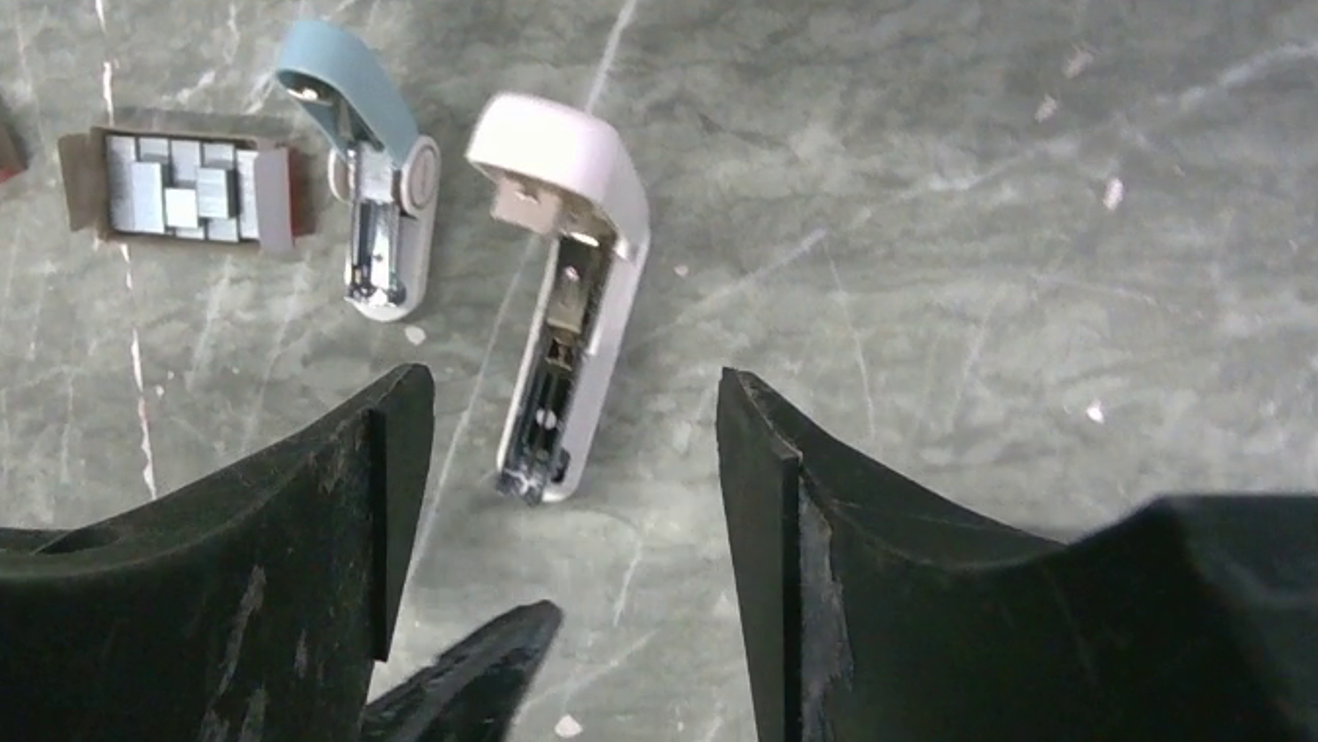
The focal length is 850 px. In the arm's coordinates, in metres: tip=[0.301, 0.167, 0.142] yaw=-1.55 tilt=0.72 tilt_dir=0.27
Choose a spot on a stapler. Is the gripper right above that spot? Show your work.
Stapler: at (330, 73)
Spot straight below the gripper: (677, 270)
Gap right in the image ≈ -0.081 m
Gap up in the image ≈ 0.060 m
Image right, in the arm's axes = (cos(yaw), sin(yaw)) = (cos(-1.55), sin(-1.55)) = (0.021, -1.000)
Image up, in the arm's axes = (-sin(yaw), cos(yaw)) = (1.000, 0.021)
Move = gap right × image right + gap up × image up = -0.081 × (0.021, -1.000) + 0.060 × (1.000, 0.021) = (0.058, 0.082) m
Goal = tip + move = (0.301, 0.167) + (0.058, 0.082) = (0.359, 0.249) m
Length of the move = √(0.058² + 0.082²) = 0.100 m
Lined up (within 0.02 m)? 0.100 ≥ 0.02, so no
